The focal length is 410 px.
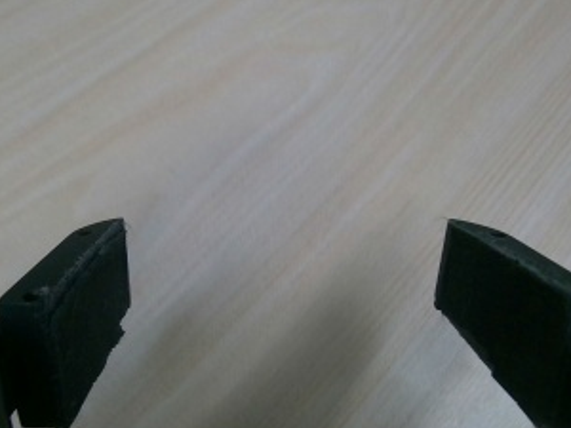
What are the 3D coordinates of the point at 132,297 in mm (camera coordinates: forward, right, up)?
(123, -47, -26)

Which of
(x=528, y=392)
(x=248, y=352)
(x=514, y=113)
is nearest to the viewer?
(x=528, y=392)

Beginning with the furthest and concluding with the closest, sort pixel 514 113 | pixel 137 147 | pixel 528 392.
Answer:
pixel 514 113 > pixel 137 147 > pixel 528 392

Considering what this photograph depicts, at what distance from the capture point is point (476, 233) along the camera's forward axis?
0.091 meters

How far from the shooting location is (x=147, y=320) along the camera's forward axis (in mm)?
122

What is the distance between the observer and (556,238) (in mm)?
148

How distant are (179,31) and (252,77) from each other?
0.038 meters

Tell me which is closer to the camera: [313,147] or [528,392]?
[528,392]

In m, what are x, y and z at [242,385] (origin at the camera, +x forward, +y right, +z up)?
(0.118, -0.013, -0.049)

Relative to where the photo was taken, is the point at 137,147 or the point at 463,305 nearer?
the point at 463,305

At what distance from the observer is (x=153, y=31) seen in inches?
6.53

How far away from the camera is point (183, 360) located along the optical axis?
0.119 meters

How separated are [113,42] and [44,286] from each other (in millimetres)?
131

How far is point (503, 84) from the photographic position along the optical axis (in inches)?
6.79

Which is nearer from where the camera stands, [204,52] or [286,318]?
[286,318]

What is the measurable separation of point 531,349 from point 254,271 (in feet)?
0.253

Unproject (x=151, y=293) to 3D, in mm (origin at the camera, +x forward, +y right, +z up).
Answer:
(125, -42, -25)

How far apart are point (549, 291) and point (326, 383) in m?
0.068

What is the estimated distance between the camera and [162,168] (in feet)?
0.467

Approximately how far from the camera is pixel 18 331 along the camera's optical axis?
0.198 ft

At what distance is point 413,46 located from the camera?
0.175m

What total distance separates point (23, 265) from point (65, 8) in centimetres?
11.3

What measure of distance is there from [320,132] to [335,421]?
96 mm
